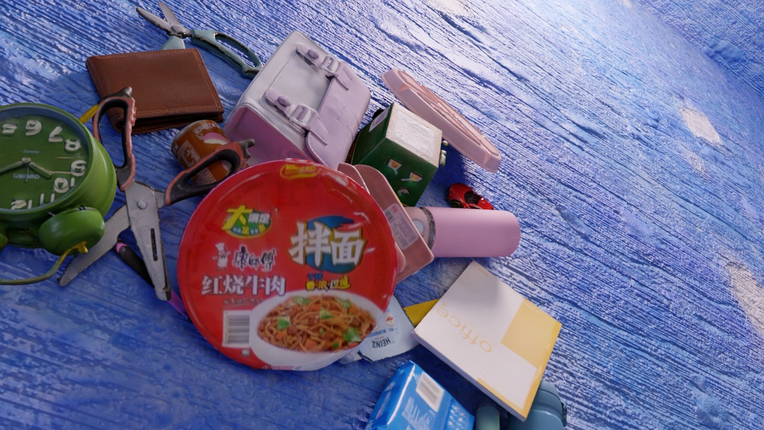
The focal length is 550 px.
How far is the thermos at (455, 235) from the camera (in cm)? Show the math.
Opposite edges: (418, 231), (521, 231)
Real size across the line of sight ≈ 13.3 cm
Size in pixels = 521 - 418 = 103 px
Depth = focal length · real size / size in pixels = 550 · 13.3 / 103 = 71.0 cm
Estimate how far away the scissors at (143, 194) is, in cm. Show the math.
Opposite edges: (135, 105), (58, 282)
Real size across the line of sight ≈ 17.8 cm
Size in pixels = √((135 - 58)² + (282 - 105)²) = 193 px
Depth = focal length · real size / size in pixels = 550 · 17.8 / 193 = 50.7 cm
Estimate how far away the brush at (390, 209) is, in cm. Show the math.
Opposite edges: (344, 162), (405, 278)
Real size across the line of sight ≈ 14.6 cm
Size in pixels = √((405 - 344)² + (278 - 162)²) = 131 px
Depth = focal length · real size / size in pixels = 550 · 14.6 / 131 = 61.3 cm
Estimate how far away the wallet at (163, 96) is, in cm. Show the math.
Opposite edges: (99, 96), (213, 84)
Real size across the line of sight ≈ 12.7 cm
Size in pixels = √((213 - 99)² + (96 - 84)²) = 115 px
Depth = focal length · real size / size in pixels = 550 · 12.7 / 115 = 60.7 cm
